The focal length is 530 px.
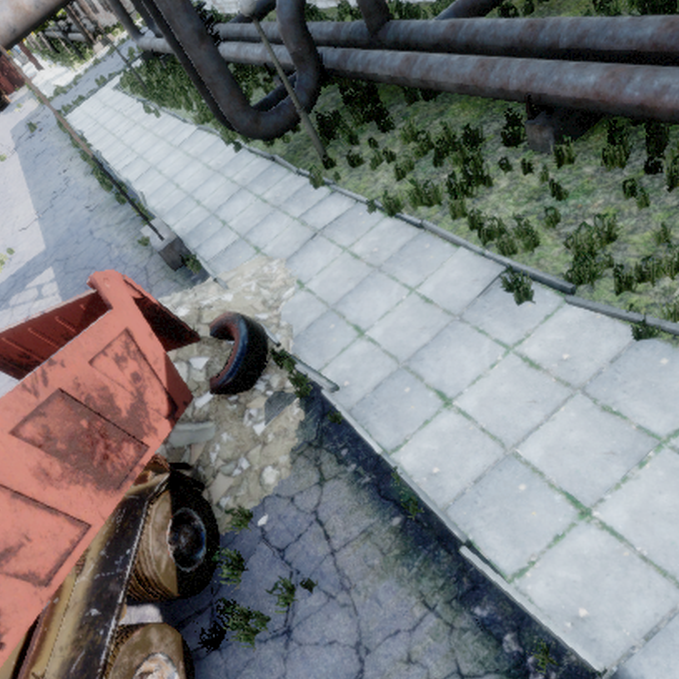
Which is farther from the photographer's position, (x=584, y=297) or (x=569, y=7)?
(x=569, y=7)

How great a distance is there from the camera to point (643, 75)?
6940 mm

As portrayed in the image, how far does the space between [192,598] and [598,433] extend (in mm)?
5001

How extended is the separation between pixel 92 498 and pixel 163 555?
1.29 meters

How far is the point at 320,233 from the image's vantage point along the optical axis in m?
10.4

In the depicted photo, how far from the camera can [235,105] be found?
11.4 meters

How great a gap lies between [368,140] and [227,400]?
6.65 m

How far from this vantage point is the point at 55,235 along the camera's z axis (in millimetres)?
17944

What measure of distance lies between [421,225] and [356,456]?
427 cm

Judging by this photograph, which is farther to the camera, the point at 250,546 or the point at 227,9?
the point at 227,9

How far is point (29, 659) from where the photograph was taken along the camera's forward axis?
4.51 m

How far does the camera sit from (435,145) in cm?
1043

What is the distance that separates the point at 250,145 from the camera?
15055 millimetres

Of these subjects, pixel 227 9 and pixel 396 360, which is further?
pixel 227 9

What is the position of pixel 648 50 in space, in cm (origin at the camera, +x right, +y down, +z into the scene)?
(409, -380, 765)

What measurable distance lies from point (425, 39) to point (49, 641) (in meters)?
11.8

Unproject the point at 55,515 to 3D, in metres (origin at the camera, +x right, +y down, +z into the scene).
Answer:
(-2.43, 1.51, 4.34)

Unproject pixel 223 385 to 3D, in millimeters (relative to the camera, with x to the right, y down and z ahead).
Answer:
(-1725, 708, 7801)

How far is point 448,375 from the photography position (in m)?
6.82

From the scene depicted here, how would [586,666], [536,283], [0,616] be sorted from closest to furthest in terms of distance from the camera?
[0,616], [586,666], [536,283]

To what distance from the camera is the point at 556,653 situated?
437 centimetres

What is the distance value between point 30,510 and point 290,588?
111 inches

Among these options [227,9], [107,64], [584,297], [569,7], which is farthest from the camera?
[107,64]
